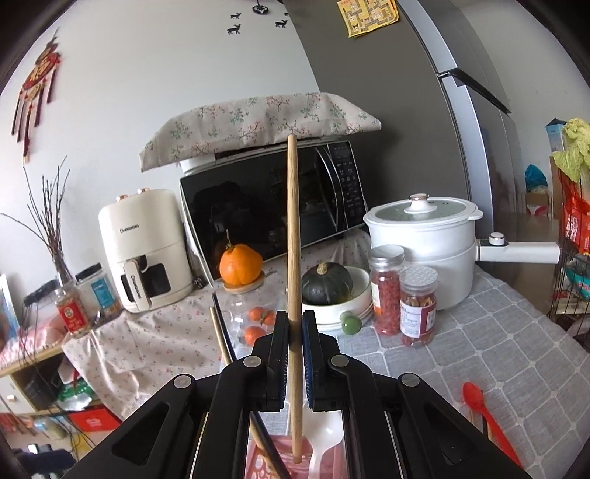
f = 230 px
> Based on this photo, what's the distance between the point at (254, 444) and the point at (440, 98)? In centimetres, please. Just the number.
74.5
> Checking: how far is the point at (229, 237) from the point at (423, 143)? In centimetres, please. Just the number.
58.0
> From where the camera is, is the point at (440, 98) the more distant one compared to the point at (423, 143)?
no
> For the point at (254, 444) and the point at (435, 180), whose distance to the camera is larger?
point at (435, 180)
